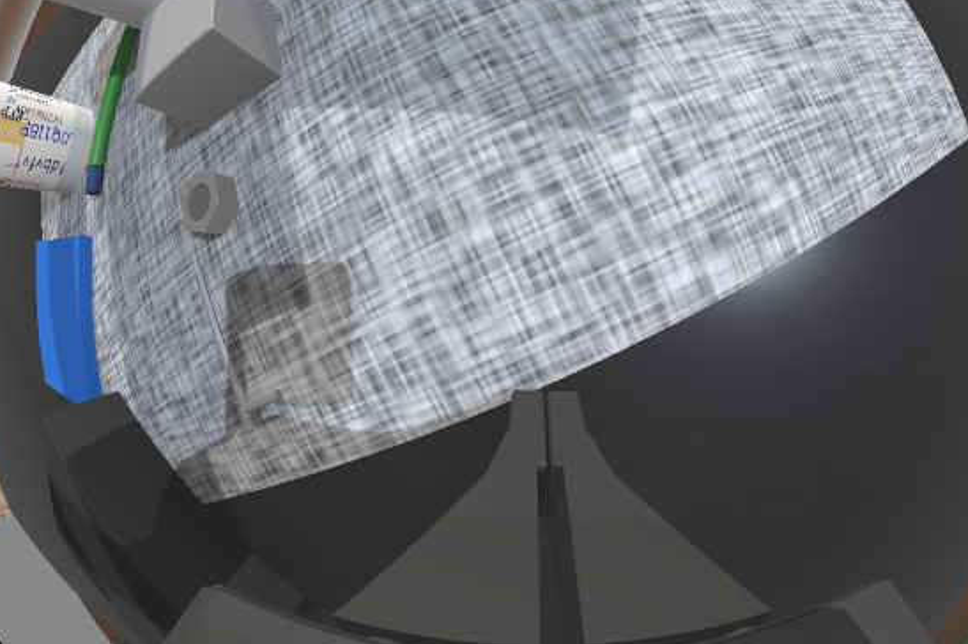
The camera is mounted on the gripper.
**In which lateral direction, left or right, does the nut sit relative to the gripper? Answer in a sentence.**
To reach the nut, the hand has to go left.

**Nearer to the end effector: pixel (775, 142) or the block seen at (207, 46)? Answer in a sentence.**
Looking at the block seen at (207, 46) and pixel (775, 142), the one closer to the robot's fingers is pixel (775, 142).

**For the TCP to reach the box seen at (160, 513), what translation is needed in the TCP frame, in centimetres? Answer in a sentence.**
The gripper-frame move from the fingertips to the box seen at (160, 513) is 14.9 centimetres left, 5.3 centimetres down and 2.9 centimetres back.

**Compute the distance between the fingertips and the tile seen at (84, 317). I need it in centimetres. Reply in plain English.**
Distance from the fingertips to the tile seen at (84, 317): 22.3 centimetres.

